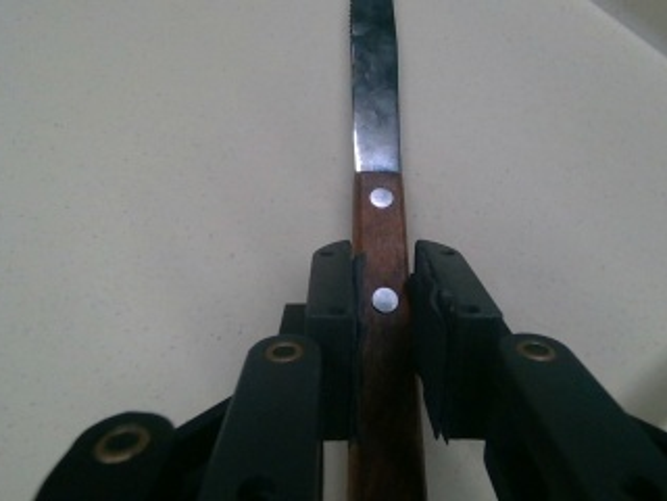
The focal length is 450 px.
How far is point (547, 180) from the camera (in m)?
0.133
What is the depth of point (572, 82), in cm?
14.8
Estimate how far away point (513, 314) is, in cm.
11.5
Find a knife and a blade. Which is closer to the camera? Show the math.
Knife: pixel (386, 441), depth ≈ 8.0 cm
Blade: pixel (384, 109), depth ≈ 13.1 cm
Comparison: 8.0 < 13.1
Answer: knife
